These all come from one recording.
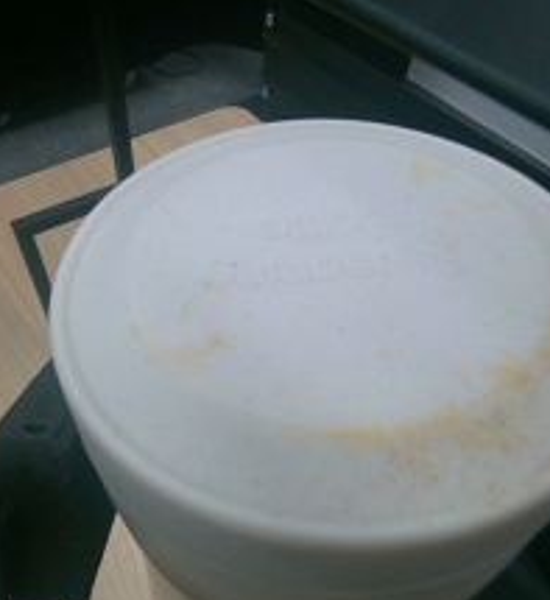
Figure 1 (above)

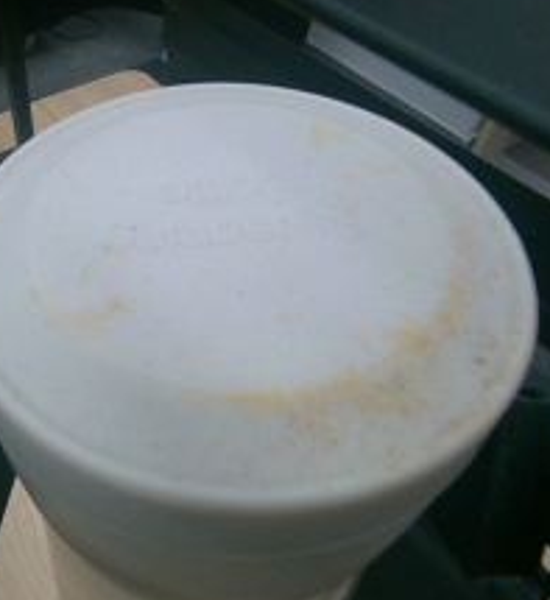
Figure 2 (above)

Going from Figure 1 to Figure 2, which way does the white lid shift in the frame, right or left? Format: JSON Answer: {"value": "left"}
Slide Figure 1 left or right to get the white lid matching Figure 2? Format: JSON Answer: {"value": "left"}
